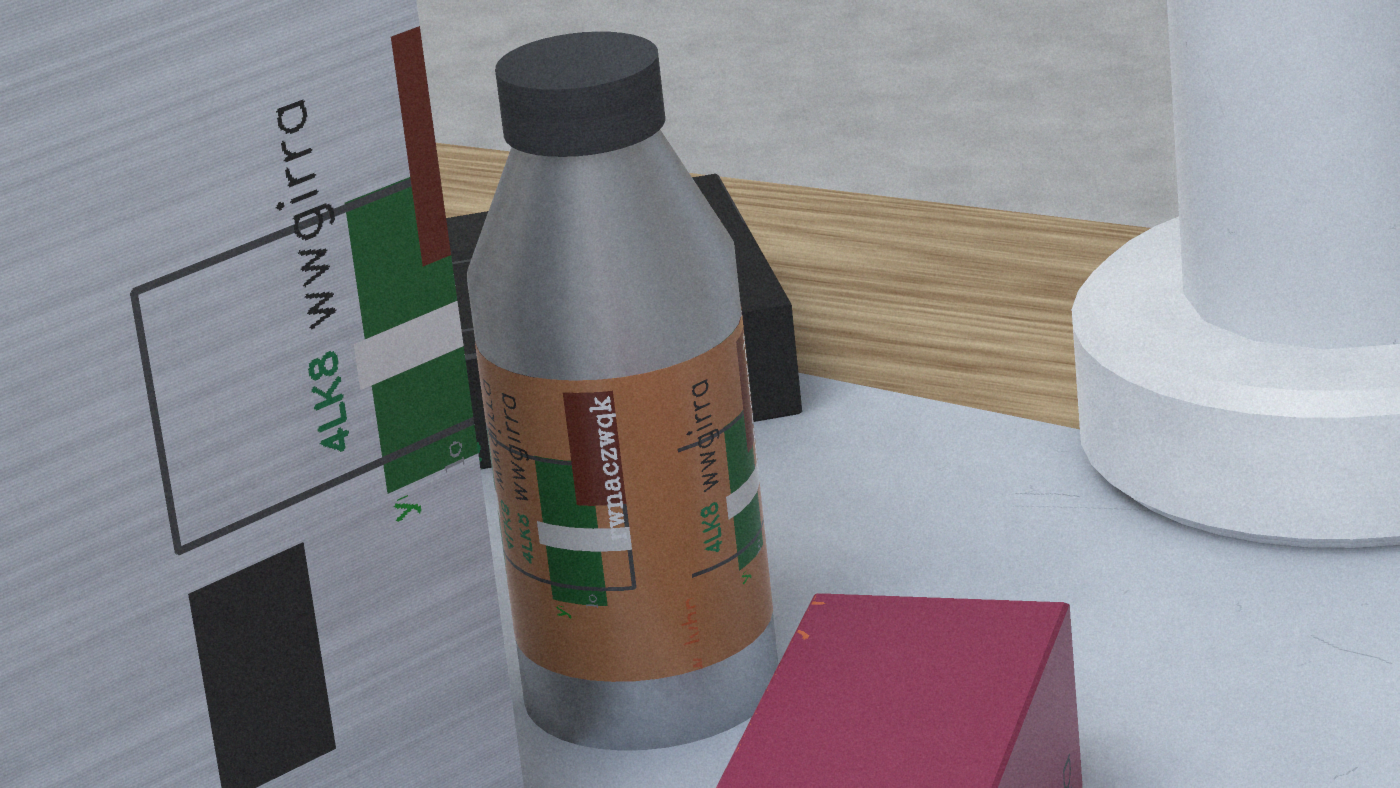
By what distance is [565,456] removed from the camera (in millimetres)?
749

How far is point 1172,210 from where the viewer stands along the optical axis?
3.444 m

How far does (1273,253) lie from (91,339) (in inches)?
10.79

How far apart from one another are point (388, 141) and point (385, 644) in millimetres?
90

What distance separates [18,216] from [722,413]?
0.167m

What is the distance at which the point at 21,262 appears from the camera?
2.084ft

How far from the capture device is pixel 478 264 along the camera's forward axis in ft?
2.465

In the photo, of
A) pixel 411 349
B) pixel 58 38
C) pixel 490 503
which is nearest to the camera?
pixel 58 38

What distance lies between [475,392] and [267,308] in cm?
21.8

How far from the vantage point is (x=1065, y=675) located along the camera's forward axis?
2.369 feet

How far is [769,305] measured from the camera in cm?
89.1

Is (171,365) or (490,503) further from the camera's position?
(490,503)

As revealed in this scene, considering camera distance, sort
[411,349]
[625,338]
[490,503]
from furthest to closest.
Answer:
[490,503] → [625,338] → [411,349]

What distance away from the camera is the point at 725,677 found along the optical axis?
2.535ft

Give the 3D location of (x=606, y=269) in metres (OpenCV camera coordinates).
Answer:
(-0.017, -0.023, 0.736)

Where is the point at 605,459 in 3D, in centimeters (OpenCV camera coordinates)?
(-1.7, 1.2, 74.8)

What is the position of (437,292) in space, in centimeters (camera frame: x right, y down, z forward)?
(-4.5, -1.7, 69.3)

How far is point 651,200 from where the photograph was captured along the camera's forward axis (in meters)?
0.739

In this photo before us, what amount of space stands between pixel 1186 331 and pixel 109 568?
267 mm

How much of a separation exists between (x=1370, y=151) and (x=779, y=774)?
207mm

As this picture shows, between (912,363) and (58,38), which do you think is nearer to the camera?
(58,38)

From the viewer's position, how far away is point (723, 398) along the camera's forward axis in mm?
754
